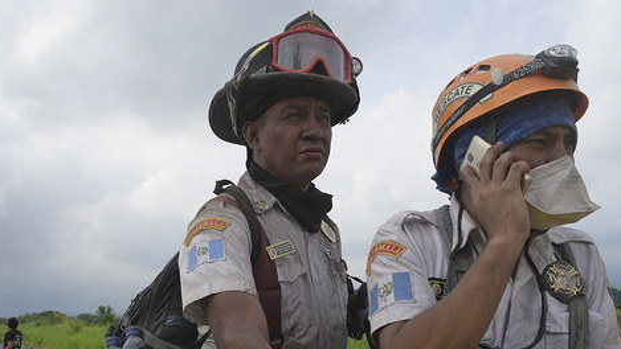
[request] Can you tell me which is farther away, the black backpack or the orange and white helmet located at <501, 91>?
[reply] the black backpack
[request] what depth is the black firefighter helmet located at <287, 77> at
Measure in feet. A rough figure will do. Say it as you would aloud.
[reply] five feet
